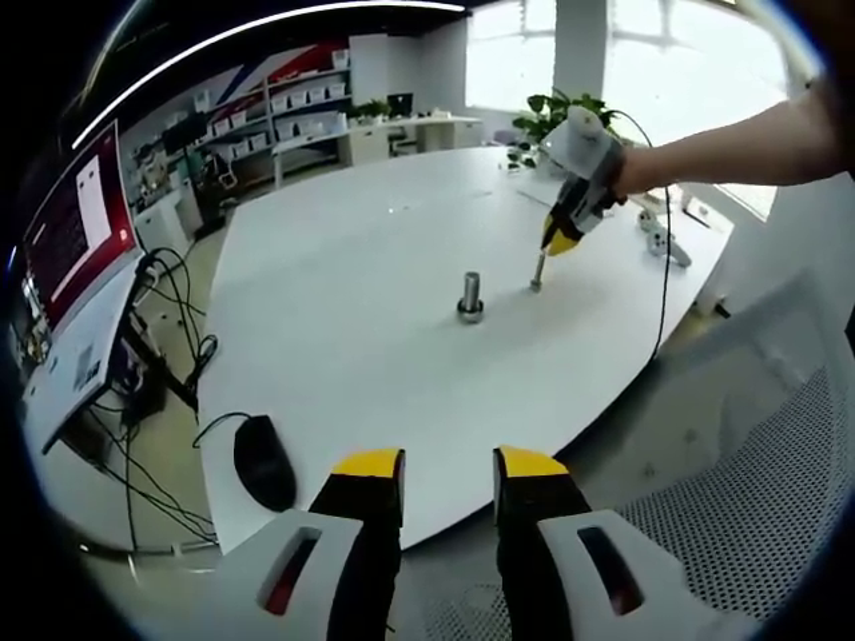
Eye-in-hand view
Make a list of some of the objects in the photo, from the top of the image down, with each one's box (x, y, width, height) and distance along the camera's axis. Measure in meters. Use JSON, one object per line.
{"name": "green potted plant", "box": [508, 88, 108, 80], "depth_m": 0.770}
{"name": "computer monitor", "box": [387, 93, 26, 25], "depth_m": 2.920}
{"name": "white desk", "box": [271, 116, 211, 72], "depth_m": 2.471}
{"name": "white storage bin", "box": [275, 120, 20, 22], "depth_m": 3.514}
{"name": "white storage bin", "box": [250, 132, 17, 19], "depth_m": 3.405}
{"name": "white storage bin", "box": [231, 140, 19, 19], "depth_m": 3.301}
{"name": "white desk", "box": [200, 148, 529, 405], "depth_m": 0.403}
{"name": "white game controller", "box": [637, 210, 55, 58], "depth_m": 0.516}
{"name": "black computer mouse", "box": [234, 415, 63, 96], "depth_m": 0.214}

